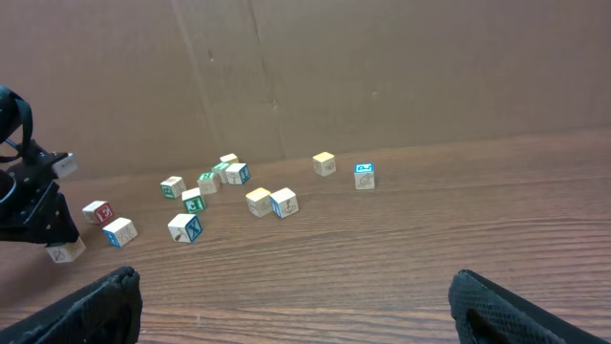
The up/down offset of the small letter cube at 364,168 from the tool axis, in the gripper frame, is 5.0 in down.
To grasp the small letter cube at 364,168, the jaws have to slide right.
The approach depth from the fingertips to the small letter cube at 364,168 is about 14.5 in.
